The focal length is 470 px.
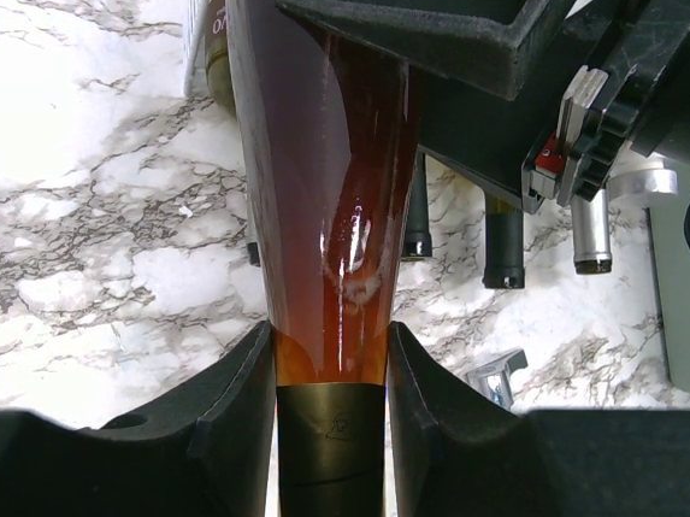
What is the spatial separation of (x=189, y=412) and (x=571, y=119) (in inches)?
4.18

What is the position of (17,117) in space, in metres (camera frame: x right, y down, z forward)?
(-0.186, -0.080, 0.271)

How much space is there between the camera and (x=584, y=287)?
1.443ft

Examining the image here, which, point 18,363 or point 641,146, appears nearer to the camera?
point 641,146

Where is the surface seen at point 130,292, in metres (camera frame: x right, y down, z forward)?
(-0.128, 0.020, 0.283)

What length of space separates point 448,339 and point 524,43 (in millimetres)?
302

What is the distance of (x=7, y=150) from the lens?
267mm

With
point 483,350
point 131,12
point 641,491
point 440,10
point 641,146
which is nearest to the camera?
point 641,491

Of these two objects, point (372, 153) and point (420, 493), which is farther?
point (372, 153)

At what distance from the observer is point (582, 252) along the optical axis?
0.38m

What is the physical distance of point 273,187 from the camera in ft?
0.40

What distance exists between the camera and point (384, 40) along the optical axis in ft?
0.37

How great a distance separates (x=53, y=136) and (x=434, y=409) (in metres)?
0.29

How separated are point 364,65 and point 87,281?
0.738 ft

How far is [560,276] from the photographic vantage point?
0.43 m

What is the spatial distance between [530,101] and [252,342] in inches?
5.37

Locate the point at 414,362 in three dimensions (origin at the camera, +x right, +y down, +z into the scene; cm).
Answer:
(1.6, 2.3, 10.6)

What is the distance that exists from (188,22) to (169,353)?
21.5cm

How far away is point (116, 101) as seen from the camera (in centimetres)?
29.4

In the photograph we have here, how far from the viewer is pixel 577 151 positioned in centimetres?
11.8

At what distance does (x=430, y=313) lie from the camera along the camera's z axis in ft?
1.20

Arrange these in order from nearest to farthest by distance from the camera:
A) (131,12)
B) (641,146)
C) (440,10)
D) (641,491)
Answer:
(641,491), (440,10), (641,146), (131,12)
